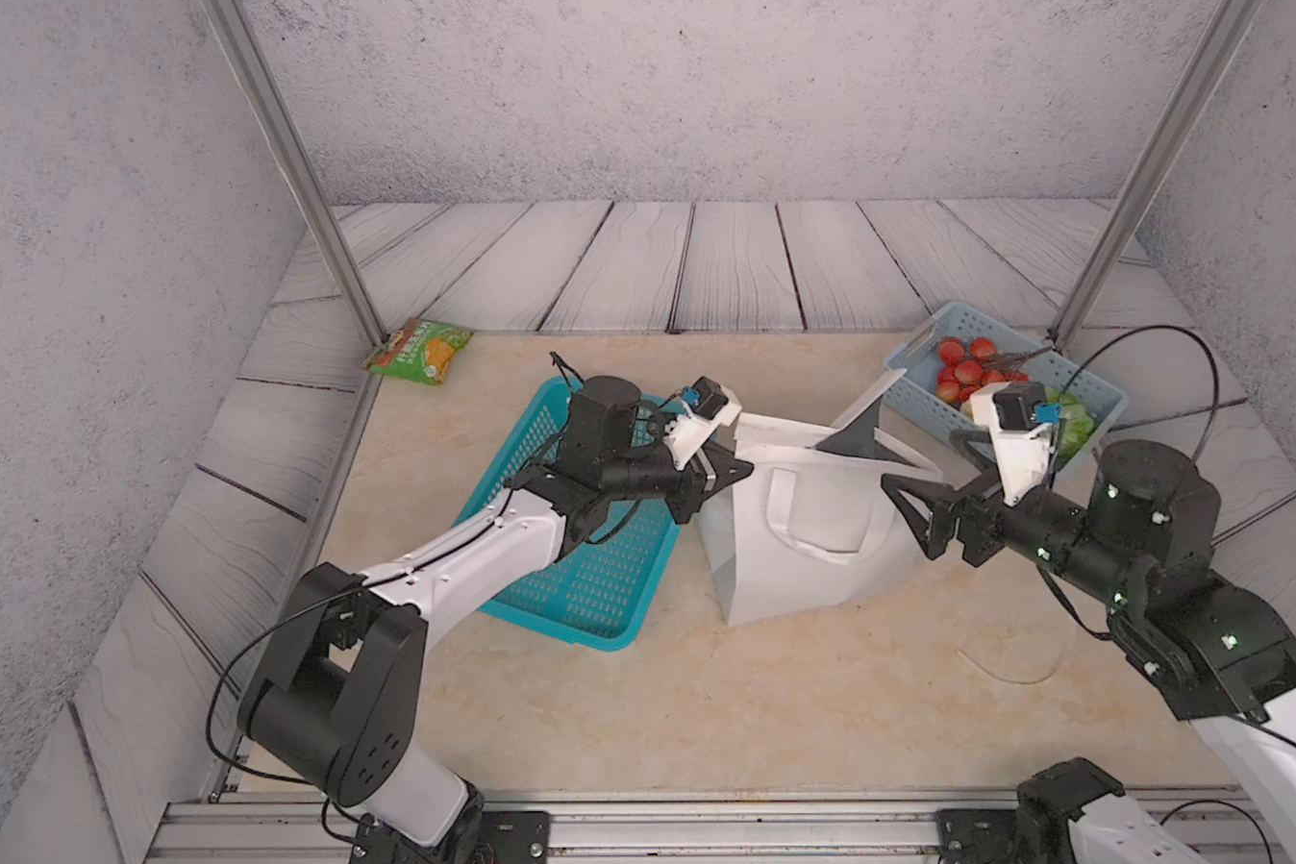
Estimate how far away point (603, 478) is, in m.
0.686
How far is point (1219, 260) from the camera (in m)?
0.920
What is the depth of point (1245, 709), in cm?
43.0
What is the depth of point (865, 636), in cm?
90.1
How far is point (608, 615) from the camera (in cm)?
92.1
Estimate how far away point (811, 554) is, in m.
0.821
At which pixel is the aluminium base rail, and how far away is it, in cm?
(771, 845), 76.1 cm
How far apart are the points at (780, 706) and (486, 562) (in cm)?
47.0
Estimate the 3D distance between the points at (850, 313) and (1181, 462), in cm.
78.5
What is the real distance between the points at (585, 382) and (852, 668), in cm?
48.9
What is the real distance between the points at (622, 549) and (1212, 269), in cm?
84.8
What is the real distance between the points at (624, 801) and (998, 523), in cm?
51.9
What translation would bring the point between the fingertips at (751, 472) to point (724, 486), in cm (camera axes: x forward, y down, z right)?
-1.7, 1.4, -3.1
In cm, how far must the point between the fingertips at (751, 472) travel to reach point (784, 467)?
3.9
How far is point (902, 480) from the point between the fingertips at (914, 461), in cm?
5.7
